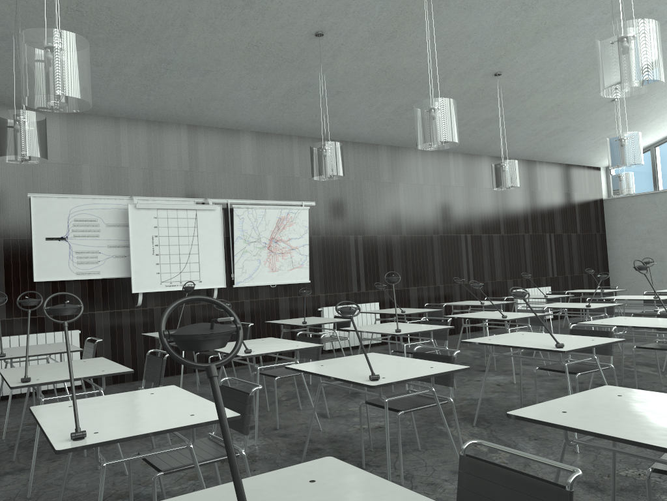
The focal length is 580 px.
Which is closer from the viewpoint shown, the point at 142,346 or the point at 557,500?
the point at 557,500

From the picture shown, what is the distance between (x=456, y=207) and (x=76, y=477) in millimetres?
7970

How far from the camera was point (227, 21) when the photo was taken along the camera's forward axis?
19.6 feet

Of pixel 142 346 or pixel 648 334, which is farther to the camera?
pixel 648 334

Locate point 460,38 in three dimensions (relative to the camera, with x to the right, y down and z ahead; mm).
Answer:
(1570, -2614, 7121)

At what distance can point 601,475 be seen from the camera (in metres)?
3.28

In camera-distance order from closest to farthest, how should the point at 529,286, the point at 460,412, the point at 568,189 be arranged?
the point at 460,412 → the point at 529,286 → the point at 568,189

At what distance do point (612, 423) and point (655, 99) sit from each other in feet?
32.3

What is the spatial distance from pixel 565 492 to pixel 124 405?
78.9 inches

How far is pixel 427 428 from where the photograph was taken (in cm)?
439

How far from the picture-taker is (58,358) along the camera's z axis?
6.50 m

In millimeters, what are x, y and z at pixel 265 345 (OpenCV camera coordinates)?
(-552, 768, 4682)

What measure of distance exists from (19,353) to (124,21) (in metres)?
3.27

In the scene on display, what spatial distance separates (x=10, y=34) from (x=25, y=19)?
0.27 m

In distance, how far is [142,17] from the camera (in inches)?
223

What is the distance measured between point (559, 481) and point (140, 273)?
17.1ft

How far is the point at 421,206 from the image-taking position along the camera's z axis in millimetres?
9843

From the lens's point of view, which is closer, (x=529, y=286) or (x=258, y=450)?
(x=258, y=450)

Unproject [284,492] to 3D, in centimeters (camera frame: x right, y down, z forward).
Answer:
(-13, 64, 154)

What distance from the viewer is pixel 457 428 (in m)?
3.52

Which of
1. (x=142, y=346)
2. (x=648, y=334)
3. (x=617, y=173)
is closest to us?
(x=142, y=346)

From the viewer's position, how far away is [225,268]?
7764 millimetres

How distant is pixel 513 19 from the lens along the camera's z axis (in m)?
7.00
